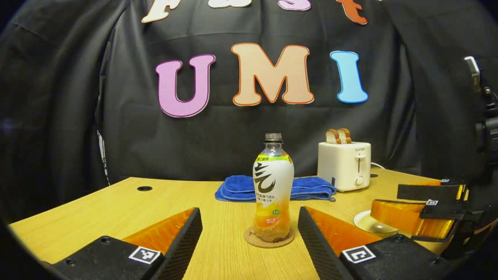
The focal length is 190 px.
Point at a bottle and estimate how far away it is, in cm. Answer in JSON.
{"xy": [272, 171], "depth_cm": 24.5}
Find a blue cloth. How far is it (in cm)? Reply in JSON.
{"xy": [311, 187], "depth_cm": 47.2}
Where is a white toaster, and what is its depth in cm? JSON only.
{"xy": [342, 158], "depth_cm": 47.0}
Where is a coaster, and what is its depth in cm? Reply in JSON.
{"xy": [249, 235], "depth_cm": 27.4}
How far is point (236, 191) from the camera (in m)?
0.488
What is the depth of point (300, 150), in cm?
71.3
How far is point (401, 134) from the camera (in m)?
0.693
